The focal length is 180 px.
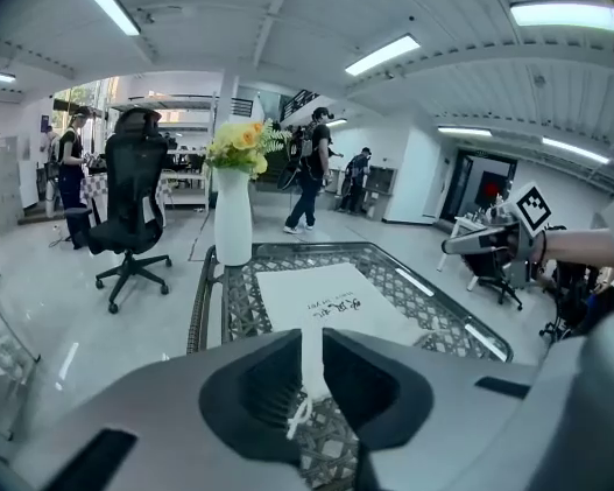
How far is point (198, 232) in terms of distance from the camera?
6.722ft

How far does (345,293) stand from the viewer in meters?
0.38

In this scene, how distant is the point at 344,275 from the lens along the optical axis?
44.3 centimetres

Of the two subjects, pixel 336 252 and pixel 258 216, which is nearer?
pixel 336 252

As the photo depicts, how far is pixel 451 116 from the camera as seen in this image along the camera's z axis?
2.67 m

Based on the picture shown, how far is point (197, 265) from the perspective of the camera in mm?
1450

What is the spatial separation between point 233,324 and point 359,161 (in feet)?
13.97

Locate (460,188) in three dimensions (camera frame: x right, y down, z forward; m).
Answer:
(4.992, -1.861, 4.415)

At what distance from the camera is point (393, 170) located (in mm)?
3604

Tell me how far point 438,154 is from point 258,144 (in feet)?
17.96

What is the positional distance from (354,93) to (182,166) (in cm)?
381.1

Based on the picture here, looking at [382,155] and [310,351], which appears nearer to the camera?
[310,351]

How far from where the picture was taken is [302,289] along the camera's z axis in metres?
0.37

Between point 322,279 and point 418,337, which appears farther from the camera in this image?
point 322,279

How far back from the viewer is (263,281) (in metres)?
0.37

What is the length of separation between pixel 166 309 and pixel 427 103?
16.707ft

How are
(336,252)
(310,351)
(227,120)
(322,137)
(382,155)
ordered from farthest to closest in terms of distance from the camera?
(382,155) > (227,120) > (322,137) > (336,252) > (310,351)

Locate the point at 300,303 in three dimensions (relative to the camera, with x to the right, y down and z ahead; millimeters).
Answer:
(-14, 114, 334)

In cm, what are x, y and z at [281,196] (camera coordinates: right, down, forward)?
(-59.3, -112.7, 392.8)

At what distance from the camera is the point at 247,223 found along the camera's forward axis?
0.41 meters

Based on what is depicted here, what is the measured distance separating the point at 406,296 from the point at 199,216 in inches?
117.78

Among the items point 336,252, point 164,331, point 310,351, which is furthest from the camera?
point 164,331

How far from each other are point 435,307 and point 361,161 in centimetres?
405.5
